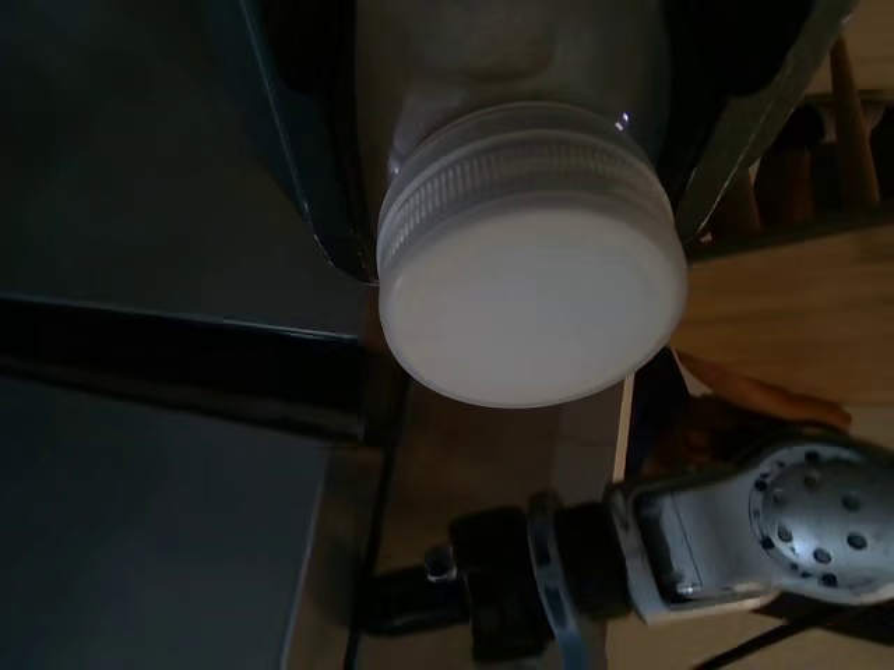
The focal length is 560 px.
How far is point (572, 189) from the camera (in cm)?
5.9
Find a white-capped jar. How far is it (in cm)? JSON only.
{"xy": [510, 115], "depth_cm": 6.5}
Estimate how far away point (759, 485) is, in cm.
21.5
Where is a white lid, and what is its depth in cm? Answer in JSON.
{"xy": [532, 264], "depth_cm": 6.2}
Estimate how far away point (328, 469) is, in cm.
24.6
